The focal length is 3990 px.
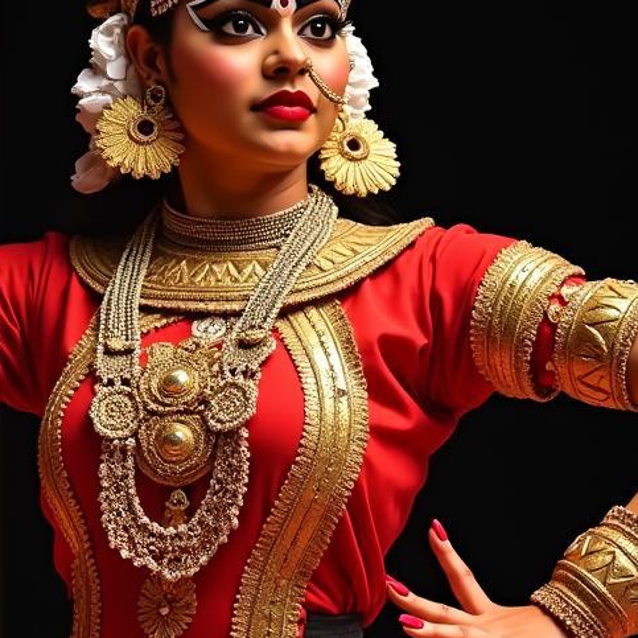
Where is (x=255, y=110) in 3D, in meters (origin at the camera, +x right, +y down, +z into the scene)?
(-0.07, -0.23, 4.35)

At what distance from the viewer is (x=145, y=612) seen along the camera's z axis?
4270 mm

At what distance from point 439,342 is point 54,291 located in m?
0.49

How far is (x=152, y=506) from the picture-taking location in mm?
4269

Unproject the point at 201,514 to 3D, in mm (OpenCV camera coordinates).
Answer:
(-124, 206, 4212)

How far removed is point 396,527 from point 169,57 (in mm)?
582

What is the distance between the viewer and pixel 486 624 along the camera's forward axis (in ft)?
13.1

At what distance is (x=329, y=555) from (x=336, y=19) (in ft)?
2.00

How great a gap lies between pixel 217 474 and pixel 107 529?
0.14m

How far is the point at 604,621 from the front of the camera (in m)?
4.06

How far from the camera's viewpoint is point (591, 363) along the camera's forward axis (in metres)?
4.17

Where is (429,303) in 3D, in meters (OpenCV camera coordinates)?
(0.12, -0.02, 4.38)

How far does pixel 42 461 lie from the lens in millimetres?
4396

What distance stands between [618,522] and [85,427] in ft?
2.00

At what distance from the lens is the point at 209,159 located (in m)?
4.51

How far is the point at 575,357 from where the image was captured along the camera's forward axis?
4.18 m

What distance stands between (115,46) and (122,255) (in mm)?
240

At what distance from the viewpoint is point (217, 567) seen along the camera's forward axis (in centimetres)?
424
